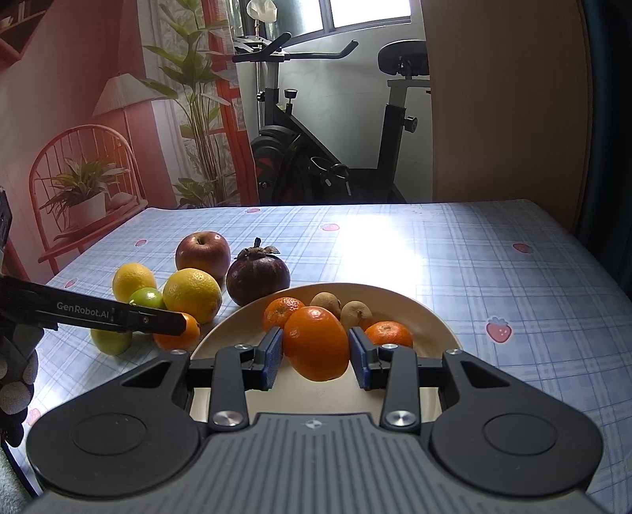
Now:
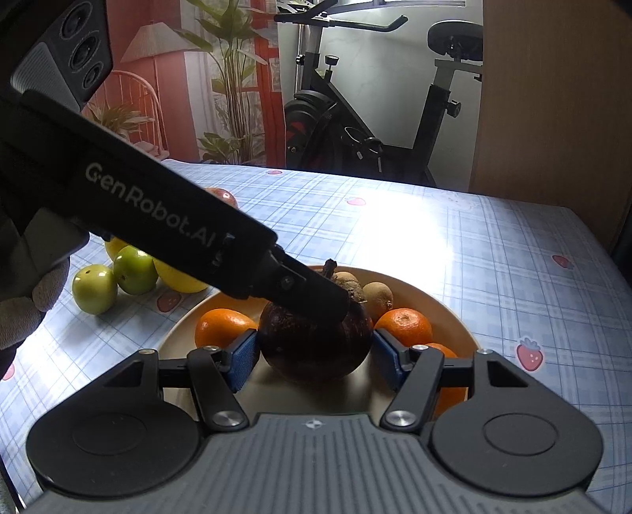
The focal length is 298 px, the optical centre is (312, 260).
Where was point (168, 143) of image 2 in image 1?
[146, 192]
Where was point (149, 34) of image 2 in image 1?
[117, 86]
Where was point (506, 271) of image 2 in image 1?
[470, 266]
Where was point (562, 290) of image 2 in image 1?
[524, 272]
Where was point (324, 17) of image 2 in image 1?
[279, 51]
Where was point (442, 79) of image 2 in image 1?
[396, 98]
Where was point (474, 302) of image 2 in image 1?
[443, 296]
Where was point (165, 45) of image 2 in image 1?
[133, 95]
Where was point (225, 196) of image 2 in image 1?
[217, 237]
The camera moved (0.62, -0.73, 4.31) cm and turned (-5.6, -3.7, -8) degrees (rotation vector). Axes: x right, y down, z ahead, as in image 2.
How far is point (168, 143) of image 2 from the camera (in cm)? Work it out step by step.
Match in image 1: (146, 192)
Lens distortion: too large to triangulate
Depth ≈ 88.4 cm
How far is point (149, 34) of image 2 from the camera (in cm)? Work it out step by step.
Match in image 1: (117, 86)
Lens distortion: too large to triangulate
Depth ≈ 63.2 cm
